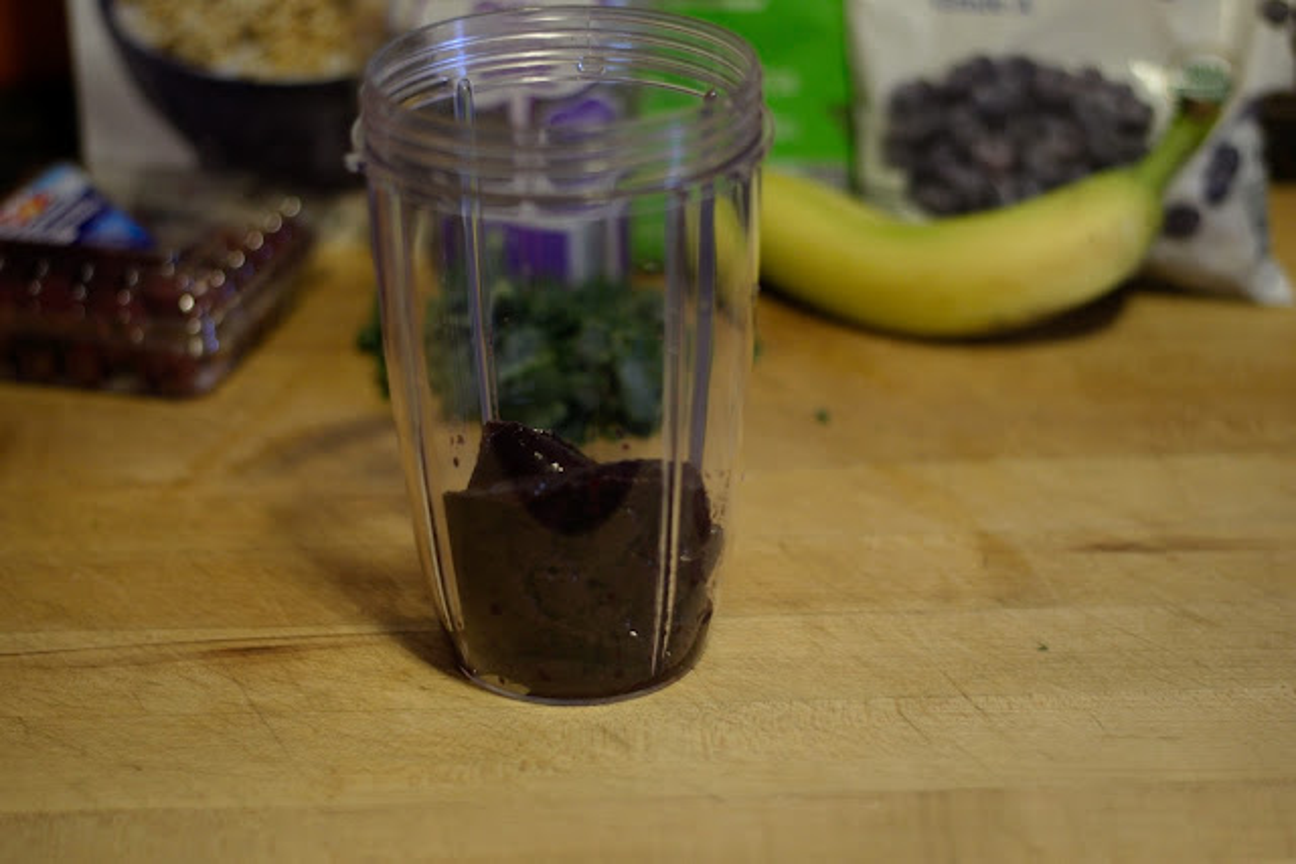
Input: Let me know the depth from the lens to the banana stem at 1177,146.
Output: Close to 72.9 cm.
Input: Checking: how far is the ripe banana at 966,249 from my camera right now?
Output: The ripe banana at 966,249 sits about 71.7 cm away.
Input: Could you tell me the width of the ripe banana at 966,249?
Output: About 4.0 cm.
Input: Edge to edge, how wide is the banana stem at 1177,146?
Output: I'd put it at 1.2 cm.
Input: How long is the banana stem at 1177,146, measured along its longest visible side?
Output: It comes to about 3.4 cm.
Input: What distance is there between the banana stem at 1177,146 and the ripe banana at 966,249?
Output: That's roughly 8.2 cm.
